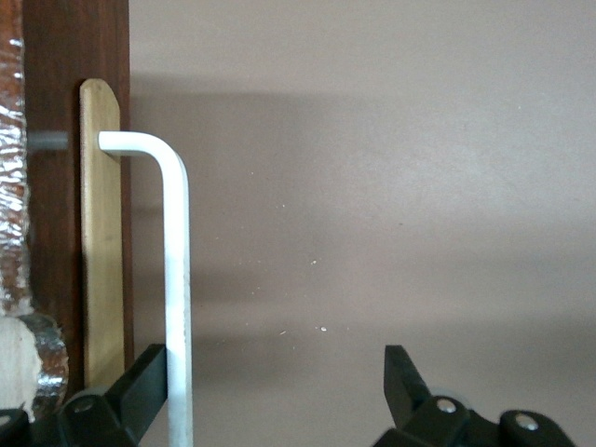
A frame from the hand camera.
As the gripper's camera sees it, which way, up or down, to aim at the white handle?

Nudge it up.

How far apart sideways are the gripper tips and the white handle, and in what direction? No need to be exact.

Something like 60 mm to the left.

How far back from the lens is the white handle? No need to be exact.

The camera is 138 mm from the white handle.

